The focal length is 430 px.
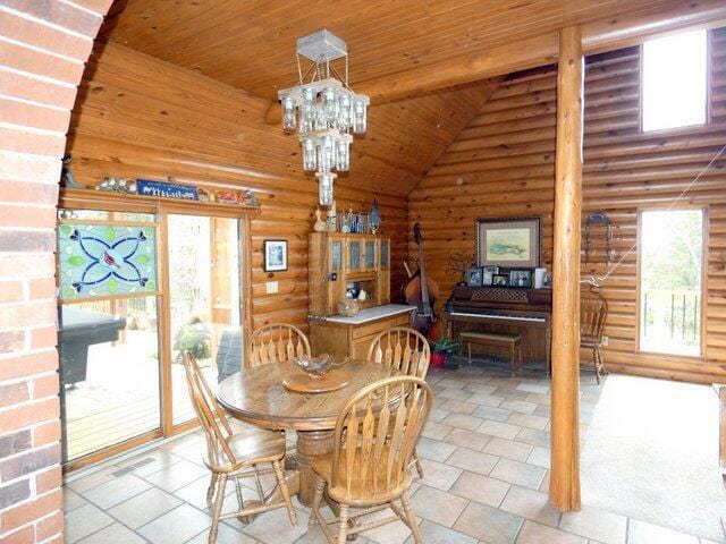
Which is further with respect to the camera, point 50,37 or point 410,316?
point 410,316

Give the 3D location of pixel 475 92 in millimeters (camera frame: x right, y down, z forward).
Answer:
(1410, -2246, 5434)

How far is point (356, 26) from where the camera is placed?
267 centimetres

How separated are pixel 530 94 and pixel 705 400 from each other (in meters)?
3.98

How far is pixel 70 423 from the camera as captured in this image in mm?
3248

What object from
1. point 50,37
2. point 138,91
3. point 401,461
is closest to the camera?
point 50,37

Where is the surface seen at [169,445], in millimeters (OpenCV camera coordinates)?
(-1533, 1380, 3447)

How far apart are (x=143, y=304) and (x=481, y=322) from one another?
12.2 feet

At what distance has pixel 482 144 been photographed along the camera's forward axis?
19.7ft

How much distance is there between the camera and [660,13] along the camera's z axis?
244cm

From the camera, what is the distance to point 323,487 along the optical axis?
236 cm

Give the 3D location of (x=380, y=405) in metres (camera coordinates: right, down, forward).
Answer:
(0.09, 0.68, 2.23)

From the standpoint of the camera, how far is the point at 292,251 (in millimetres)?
4672

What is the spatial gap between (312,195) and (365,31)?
2346 millimetres

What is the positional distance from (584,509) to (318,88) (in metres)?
2.84

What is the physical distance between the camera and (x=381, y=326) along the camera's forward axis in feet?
16.4

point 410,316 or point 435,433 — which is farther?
point 410,316

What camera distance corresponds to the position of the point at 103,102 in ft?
9.28

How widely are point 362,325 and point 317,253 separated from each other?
3.06 feet

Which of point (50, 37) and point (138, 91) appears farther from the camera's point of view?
point (138, 91)

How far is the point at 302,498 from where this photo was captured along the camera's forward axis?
261 cm

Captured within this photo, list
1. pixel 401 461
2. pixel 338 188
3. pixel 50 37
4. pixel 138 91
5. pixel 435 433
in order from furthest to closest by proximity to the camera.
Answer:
1. pixel 338 188
2. pixel 435 433
3. pixel 138 91
4. pixel 401 461
5. pixel 50 37

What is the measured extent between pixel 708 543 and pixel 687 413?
7.20 feet
